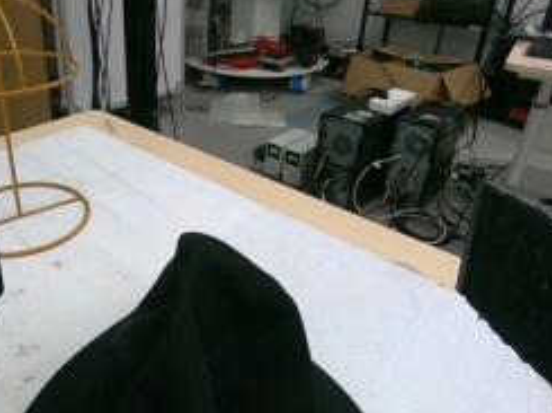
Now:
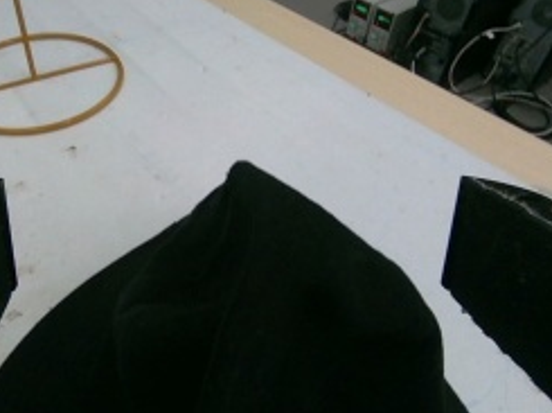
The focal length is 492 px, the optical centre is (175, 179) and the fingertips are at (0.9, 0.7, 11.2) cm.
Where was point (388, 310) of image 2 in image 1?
[265, 291]
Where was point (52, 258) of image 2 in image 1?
[53, 339]
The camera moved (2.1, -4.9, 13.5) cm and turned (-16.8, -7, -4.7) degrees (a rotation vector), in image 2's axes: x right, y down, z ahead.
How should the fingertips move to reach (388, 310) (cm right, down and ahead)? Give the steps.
Match in image 1: (265, 291)
Lens distortion: small
Without the rotation = (265, 291) rotated by (16.8, 7, 4.7) degrees = (322, 155)
Disparity in y = 155 - 310 = -155 px
Pixels from centre = 155 - 179 = -24 px
Depth = (focal length × move down - pixels from centre × move ahead) / disparity = (492 × (-4.9) - (-24) × 13.5) / (-155) = (-2410.8 - (-324)) / (-155) = -2086.8 / (-155) = 13.5 cm
Right of the camera = (x - centre x) × depth / focal length = (388 - 175) × 13.5 / 492 = 5.8 cm
Down from the camera = (y - centre y) × depth / focal length = (310 - 179) × 13.5 / 492 = 3.6 cm
From the fingertips = (right, down, depth) - fingertips = (5.8, 3.6, 13.5) - (0.9, 0.7, 11.2) = (4.9, 2.9, 2.3) cm
Is that point where the fingertips would close? no
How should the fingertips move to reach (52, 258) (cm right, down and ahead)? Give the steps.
Match in image 1: (53, 339)
Lens distortion: small
Without the rotation = (53, 339) rotated by (16.8, 7, 4.7) degrees = (114, 180)
Disparity in y = 180 - 258 = -78 px
Pixels from centre = 180 - 179 = 1 px
Depth = (focal length × move down - pixels from centre × move ahead) / disparity = (492 × (-4.9) - 1 × 13.5) / (-78) = (-2410.8 - 13.5) / (-78) = -2424.3 / (-78) = 31.1 cm
Right of the camera = (x - centre x) × depth / focal length = (52 - 175) × 31.1 / 492 = -7.8 cm
Down from the camera = (y - centre y) × depth / focal length = (258 - 179) × 31.1 / 492 = 5.0 cm
From the fingertips = (right, down, depth) - fingertips = (-7.8, 5.0, 31.1) - (0.9, 0.7, 11.2) = (-8.7, 4.3, 19.9) cm
Is that point where the fingertips would close? no
